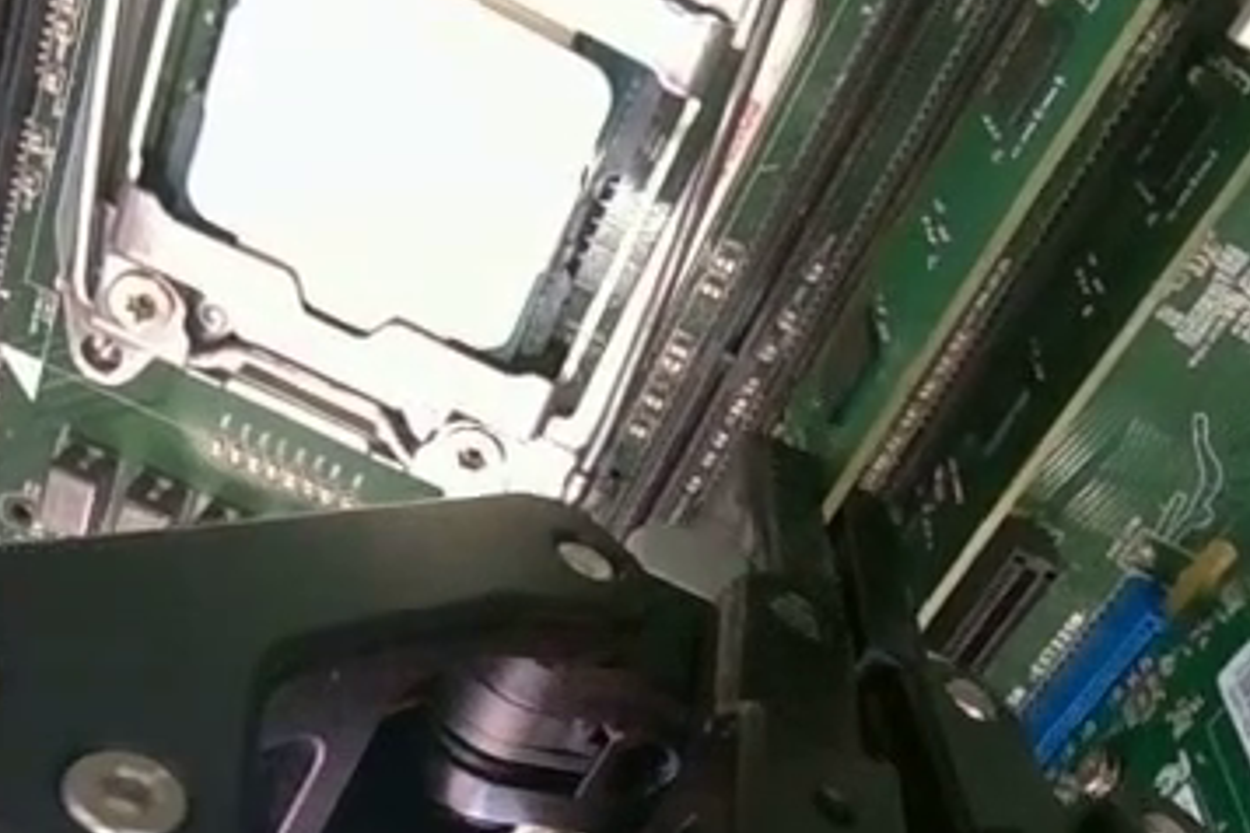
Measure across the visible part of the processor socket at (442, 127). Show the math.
Real span: about 7.9 cm
Edges: (94, 87), (744, 162)
Apparent span = sqrt((744 - 94)^2 + (162 - 87)^2) = 654 px
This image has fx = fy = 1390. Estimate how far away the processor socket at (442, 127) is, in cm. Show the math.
Distance = focal length * real span / apparent span = 1390 * 7.9 / 654 = 16.8 cm
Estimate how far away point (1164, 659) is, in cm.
18.1
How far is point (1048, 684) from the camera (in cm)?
20.1
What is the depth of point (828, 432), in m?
0.168
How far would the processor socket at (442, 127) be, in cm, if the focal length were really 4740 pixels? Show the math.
Distance = focal length * real span / apparent span = 4740 * 7.9 / 654 = 57.3 cm
